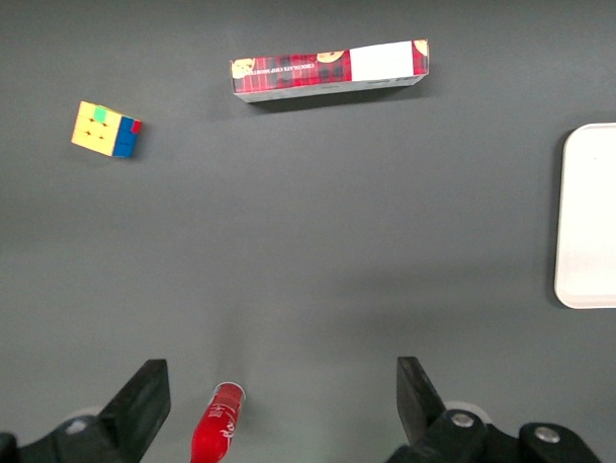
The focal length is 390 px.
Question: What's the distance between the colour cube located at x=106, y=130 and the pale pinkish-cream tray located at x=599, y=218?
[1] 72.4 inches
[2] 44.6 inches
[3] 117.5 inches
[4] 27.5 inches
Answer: 4

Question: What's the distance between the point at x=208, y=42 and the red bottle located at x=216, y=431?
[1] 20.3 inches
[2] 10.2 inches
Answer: 1

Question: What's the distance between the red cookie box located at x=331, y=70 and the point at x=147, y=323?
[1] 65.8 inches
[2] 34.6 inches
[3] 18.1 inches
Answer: 3

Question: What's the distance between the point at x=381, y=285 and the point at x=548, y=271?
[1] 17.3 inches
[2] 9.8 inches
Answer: 2

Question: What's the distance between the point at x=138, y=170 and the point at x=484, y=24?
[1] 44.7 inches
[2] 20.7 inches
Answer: 2

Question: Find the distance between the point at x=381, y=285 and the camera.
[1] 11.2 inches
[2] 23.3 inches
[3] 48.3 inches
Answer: 2

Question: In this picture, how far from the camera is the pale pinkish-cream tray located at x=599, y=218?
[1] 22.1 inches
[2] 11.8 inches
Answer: 1

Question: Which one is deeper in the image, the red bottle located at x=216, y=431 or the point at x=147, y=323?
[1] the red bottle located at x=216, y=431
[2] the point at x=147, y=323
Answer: 2

